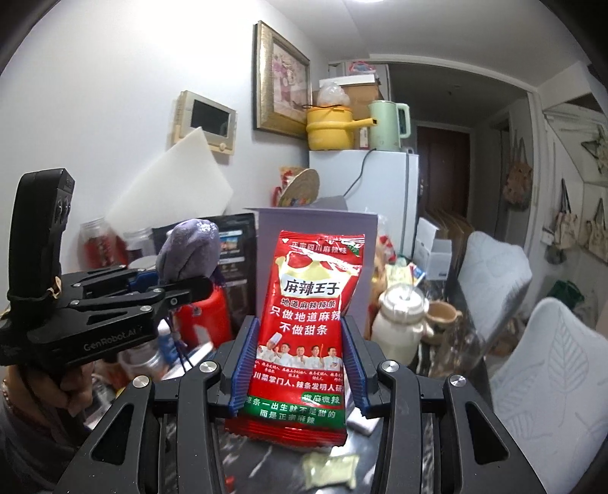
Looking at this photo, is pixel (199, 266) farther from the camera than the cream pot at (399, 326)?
no

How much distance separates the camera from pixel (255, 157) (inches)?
It's about 31.3 in away.

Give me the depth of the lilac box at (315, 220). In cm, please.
Approximately 39.6 cm.

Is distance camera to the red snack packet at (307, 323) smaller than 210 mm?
yes

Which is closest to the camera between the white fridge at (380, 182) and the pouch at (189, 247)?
The closer one is the pouch.

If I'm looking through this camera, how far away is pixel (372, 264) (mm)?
I'd say 379 mm.

